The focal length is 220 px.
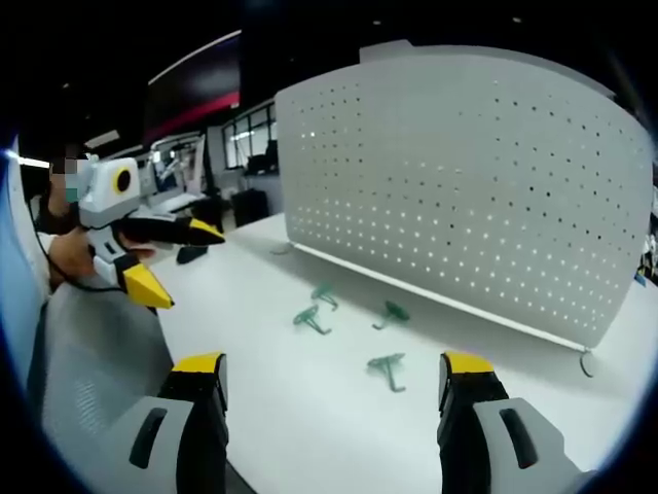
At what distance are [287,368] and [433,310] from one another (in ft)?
0.744

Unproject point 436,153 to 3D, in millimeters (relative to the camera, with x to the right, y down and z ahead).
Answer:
(137, -133, 243)

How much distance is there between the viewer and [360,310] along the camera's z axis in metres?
0.319

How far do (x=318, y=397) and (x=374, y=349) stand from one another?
94 millimetres

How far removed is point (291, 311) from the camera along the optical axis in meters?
0.324

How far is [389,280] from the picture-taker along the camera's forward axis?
377 mm

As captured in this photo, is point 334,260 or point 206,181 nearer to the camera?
point 334,260

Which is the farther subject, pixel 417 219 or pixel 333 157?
pixel 333 157

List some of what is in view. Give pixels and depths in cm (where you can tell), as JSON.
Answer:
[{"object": "plate", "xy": [462, 185], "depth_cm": 23.8}, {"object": "small round disc", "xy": [586, 363]}]

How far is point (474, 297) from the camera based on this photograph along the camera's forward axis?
0.278 metres

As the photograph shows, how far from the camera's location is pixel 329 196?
0.396m

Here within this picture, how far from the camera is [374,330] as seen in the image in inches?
11.02

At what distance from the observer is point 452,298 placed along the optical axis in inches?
12.01

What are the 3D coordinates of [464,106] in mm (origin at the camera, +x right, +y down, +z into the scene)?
(164, -184, 188)

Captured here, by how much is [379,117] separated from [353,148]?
0.232 feet

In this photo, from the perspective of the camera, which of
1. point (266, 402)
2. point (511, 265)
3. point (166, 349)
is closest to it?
point (266, 402)

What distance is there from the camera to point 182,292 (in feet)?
1.197

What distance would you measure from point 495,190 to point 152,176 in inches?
189.79
